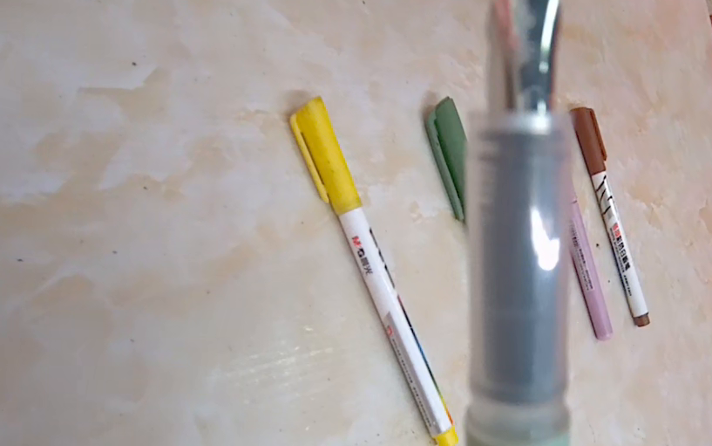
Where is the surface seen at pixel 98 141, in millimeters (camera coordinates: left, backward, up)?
(73, -209, 20)

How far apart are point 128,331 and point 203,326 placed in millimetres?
21

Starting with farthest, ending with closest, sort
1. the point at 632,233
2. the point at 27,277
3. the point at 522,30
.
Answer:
the point at 632,233
the point at 27,277
the point at 522,30

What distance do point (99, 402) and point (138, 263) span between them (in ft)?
0.133

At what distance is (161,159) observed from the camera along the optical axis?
0.218 metres

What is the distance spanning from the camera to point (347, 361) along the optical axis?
0.232 metres

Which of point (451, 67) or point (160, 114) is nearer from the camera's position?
point (160, 114)

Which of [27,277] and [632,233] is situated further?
[632,233]

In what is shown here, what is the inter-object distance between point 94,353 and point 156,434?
2.8cm

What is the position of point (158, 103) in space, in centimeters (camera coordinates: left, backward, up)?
(6.0, -22.3, 3.4)

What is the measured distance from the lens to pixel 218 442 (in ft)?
0.650

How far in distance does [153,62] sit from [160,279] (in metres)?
0.069

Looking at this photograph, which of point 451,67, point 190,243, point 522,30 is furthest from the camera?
point 451,67

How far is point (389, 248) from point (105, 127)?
0.350ft

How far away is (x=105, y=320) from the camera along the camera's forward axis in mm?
194

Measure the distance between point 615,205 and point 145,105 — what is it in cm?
29.2

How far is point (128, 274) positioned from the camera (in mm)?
201

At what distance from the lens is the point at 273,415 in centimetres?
21.0

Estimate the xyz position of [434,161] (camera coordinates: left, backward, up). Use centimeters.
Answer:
(-4.0, -29.1, 2.7)

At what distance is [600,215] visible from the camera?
14.41 inches

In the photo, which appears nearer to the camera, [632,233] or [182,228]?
[182,228]

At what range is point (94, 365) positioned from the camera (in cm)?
18.9

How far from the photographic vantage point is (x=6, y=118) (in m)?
0.198
